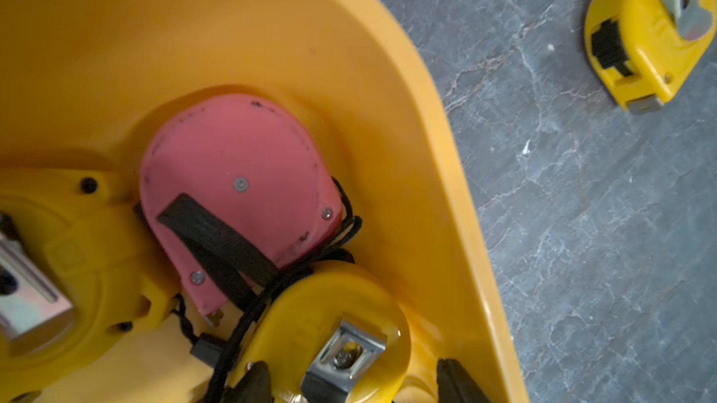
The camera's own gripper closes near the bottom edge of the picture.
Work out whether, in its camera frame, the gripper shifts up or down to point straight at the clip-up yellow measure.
up
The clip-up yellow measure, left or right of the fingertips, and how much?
right 13.7 centimeters
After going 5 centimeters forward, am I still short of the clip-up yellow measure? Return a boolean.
true
